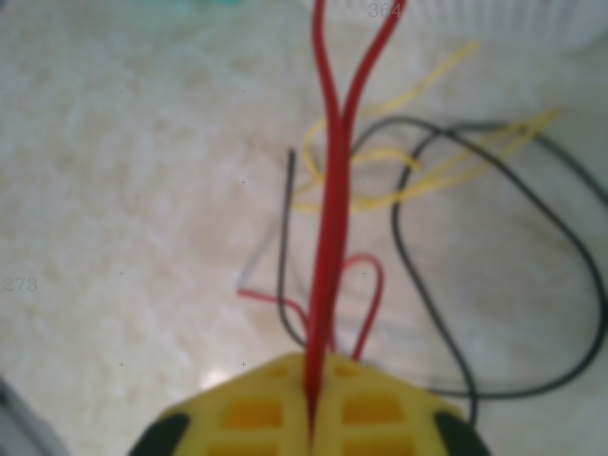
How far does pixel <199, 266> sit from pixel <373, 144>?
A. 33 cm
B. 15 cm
B
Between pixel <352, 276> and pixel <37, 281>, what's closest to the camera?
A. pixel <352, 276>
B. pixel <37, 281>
A
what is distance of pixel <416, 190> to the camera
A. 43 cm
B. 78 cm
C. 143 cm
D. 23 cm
D
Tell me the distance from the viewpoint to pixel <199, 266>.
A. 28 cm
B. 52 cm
A
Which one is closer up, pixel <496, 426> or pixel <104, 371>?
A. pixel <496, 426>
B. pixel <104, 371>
A
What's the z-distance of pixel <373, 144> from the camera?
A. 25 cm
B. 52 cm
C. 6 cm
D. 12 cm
A
